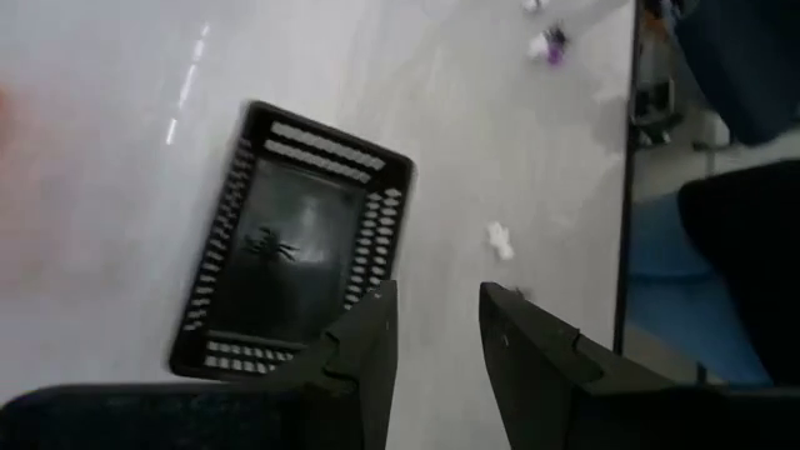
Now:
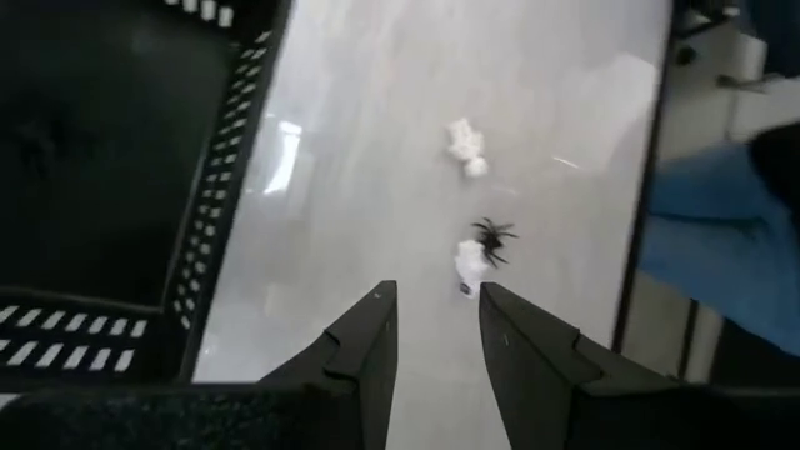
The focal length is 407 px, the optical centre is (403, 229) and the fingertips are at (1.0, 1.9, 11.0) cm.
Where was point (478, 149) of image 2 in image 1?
[506, 239]
